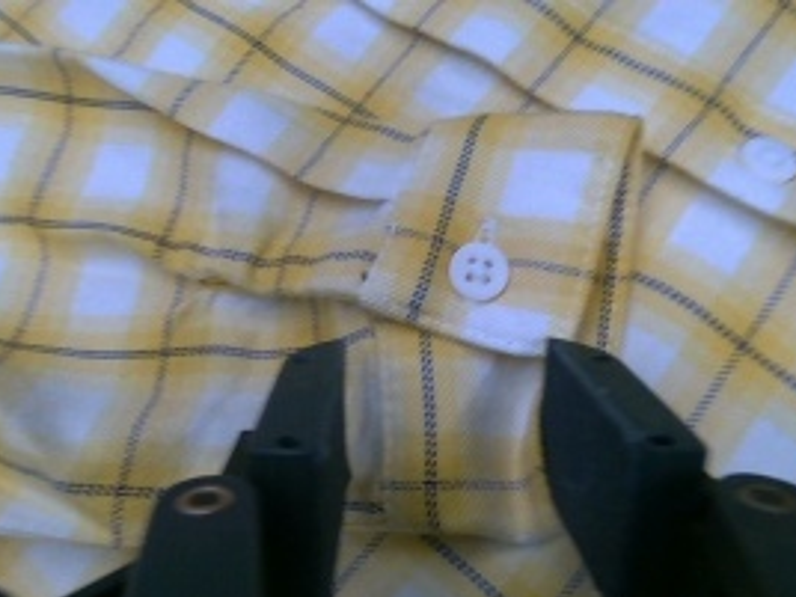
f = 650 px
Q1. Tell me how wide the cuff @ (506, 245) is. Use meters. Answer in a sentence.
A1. The cuff @ (506, 245) has a width of 0.04 meters.

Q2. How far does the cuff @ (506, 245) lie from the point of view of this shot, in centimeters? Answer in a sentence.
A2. The depth of the cuff @ (506, 245) is 11 centimeters.

